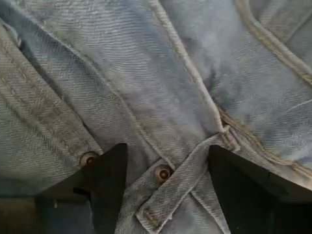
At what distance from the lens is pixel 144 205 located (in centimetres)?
10.6

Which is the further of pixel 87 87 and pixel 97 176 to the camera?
pixel 87 87

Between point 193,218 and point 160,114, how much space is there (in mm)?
57

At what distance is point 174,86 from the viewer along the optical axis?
0.342 ft

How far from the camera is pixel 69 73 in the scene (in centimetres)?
9.9

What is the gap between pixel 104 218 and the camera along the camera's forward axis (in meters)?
0.07

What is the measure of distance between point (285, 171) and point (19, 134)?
13.8cm

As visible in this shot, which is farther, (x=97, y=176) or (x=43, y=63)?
(x=43, y=63)

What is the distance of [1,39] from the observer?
0.09 m

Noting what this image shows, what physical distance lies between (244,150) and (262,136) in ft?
0.04

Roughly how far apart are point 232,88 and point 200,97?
0.02 metres

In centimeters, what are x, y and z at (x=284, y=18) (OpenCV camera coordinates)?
(7.0, -5.4, 11.8)

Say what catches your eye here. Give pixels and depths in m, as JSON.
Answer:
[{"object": "riveted denim seams", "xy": [162, 171], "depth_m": 0.108}]

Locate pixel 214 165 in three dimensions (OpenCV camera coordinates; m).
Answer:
(0.027, 0.022, 0.099)

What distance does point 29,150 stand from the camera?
9.7cm

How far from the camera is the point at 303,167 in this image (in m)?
0.12

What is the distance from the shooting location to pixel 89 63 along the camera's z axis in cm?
9.8

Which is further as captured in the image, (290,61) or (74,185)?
(290,61)
